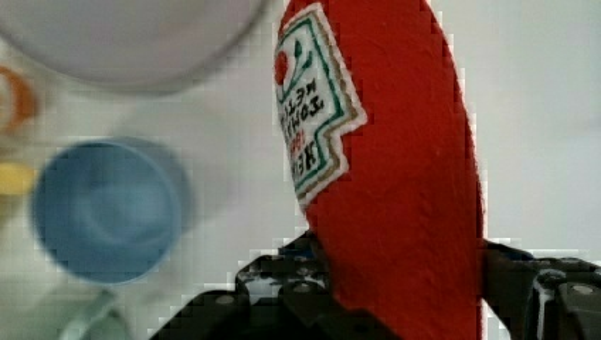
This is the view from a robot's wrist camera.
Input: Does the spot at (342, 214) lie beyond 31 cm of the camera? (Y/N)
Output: N.
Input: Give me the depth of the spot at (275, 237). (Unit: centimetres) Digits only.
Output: 32.4
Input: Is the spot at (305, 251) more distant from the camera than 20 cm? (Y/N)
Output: N.
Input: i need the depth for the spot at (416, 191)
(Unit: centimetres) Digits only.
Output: 12.3
